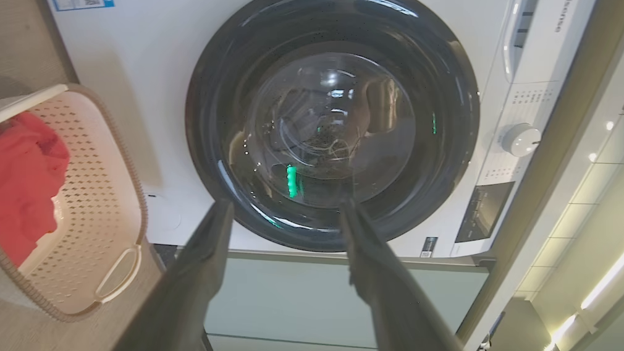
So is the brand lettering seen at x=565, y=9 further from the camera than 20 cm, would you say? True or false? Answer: True.
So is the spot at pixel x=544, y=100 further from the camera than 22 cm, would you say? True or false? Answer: True.
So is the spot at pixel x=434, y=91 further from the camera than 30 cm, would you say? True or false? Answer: True.
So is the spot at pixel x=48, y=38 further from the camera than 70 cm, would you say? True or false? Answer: False.
